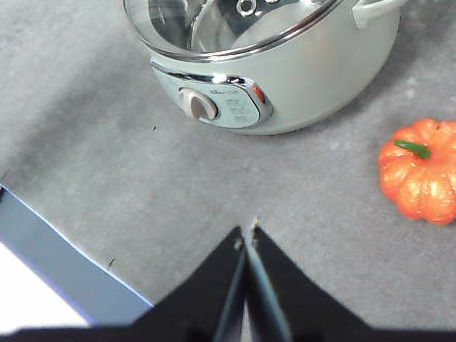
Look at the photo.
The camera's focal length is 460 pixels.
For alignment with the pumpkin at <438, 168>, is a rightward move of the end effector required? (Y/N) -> Y
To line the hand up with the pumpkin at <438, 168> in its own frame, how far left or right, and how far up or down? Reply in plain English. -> To line the gripper up with the pumpkin at <438, 168> in its own frame, it should move 142 millimeters right and 65 millimeters down.
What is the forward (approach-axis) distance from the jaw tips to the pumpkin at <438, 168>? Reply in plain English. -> For the fingertips to be even with the pumpkin at <438, 168>, the arm must advance 196 millimeters.
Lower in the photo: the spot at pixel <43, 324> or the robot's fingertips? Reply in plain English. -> In the photo, the spot at pixel <43, 324> appears lower than the robot's fingertips.
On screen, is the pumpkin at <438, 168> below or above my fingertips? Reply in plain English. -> In the image, the pumpkin at <438, 168> is above the fingertips.
